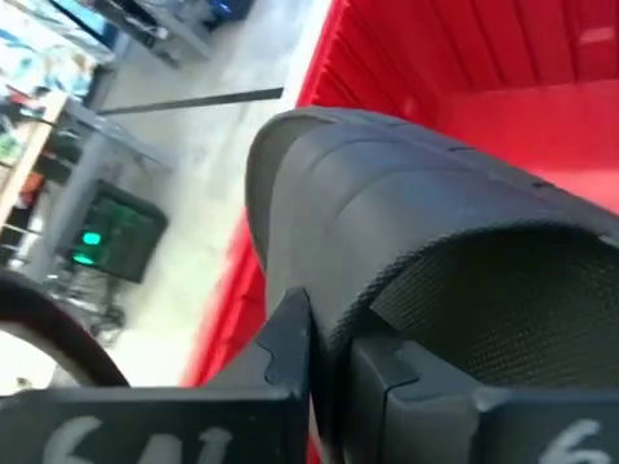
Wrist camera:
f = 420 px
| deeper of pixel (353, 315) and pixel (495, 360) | Pixel (495, 360). |
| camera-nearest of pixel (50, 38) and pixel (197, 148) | Pixel (197, 148). |
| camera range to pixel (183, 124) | 3.07 m. |
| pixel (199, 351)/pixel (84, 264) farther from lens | Pixel (84, 264). |
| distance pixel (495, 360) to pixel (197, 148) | 2.87 m. |
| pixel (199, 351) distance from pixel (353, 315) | 0.23 m. |
